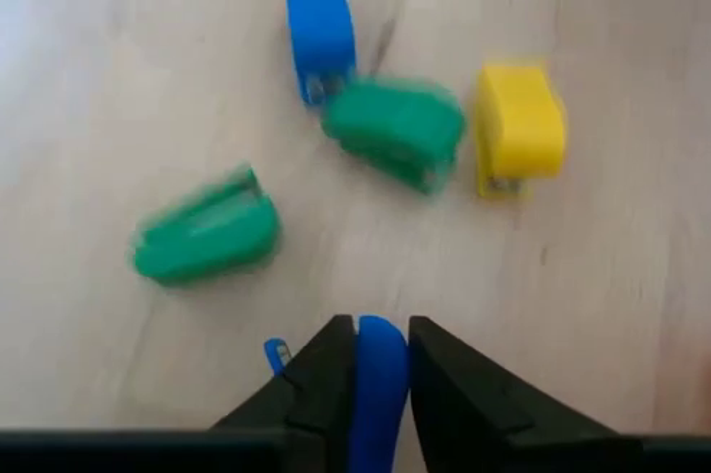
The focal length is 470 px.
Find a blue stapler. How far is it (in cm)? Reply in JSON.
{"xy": [322, 42], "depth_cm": 13.0}
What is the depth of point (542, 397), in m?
0.069
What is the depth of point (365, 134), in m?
0.127
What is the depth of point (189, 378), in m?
0.128
